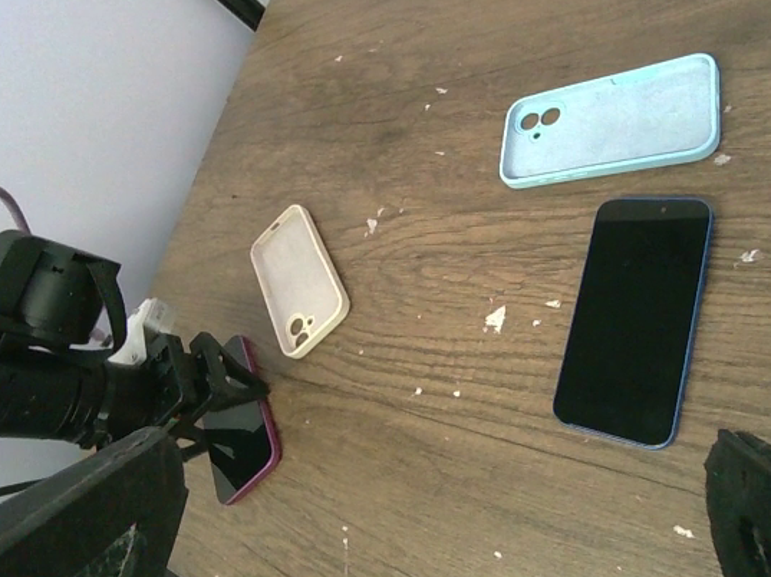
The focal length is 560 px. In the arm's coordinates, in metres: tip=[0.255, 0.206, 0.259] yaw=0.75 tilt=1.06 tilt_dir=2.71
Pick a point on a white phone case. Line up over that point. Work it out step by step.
White phone case: pixel (305, 294)
Going straight down, the gripper lands at: (720, 532)
Error right in the image ≈ -0.304 m
Error up in the image ≈ 0.203 m
Image right, in the arm's axes = (cos(yaw), sin(yaw)) = (cos(0.75), sin(0.75)) = (0.732, 0.682)
Image up, in the arm's axes = (-sin(yaw), cos(yaw)) = (-0.682, 0.732)
Move = error right × image right + error up × image up = -0.304 × (0.732, 0.682) + 0.203 × (-0.682, 0.732) = (-0.361, -0.059) m
New position = tip + move = (0.255, 0.206) + (-0.361, -0.059) = (-0.106, 0.147) m
Distance to move = √((-0.361)² + (-0.059)²) = 0.366 m
Lined up before moving (within 0.02 m)? 0.366 ≥ 0.02, so no
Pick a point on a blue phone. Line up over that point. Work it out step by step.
Blue phone: pixel (636, 306)
Going straight down, the gripper lands at: (720, 532)
Error right in the image ≈ -0.017 m
Error up in the image ≈ 0.121 m
Image right, in the arm's axes = (cos(yaw), sin(yaw)) = (cos(0.75), sin(0.75)) = (0.732, 0.682)
Image up, in the arm's axes = (-sin(yaw), cos(yaw)) = (-0.682, 0.732)
Move = error right × image right + error up × image up = -0.017 × (0.732, 0.682) + 0.121 × (-0.682, 0.732) = (-0.095, 0.077) m
New position = tip + move = (0.255, 0.206) + (-0.095, 0.077) = (0.160, 0.283) m
Distance to move = √((-0.095)² + 0.077²) = 0.122 m
Lined up before moving (within 0.02 m)? 0.122 ≥ 0.02, so no
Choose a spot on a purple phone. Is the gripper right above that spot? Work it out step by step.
Purple phone: pixel (244, 449)
Going straight down, the gripper lands at: (720, 532)
Error right in the image ≈ -0.353 m
Error up in the image ≈ 0.070 m
Image right, in the arm's axes = (cos(yaw), sin(yaw)) = (cos(0.75), sin(0.75)) = (0.732, 0.682)
Image up, in the arm's axes = (-sin(yaw), cos(yaw)) = (-0.682, 0.732)
Move = error right × image right + error up × image up = -0.353 × (0.732, 0.682) + 0.070 × (-0.682, 0.732) = (-0.306, -0.190) m
New position = tip + move = (0.255, 0.206) + (-0.306, -0.190) = (-0.051, 0.016) m
Distance to move = √((-0.306)² + (-0.190)²) = 0.360 m
Lined up (within 0.02 m)? 0.360 ≥ 0.02, so no
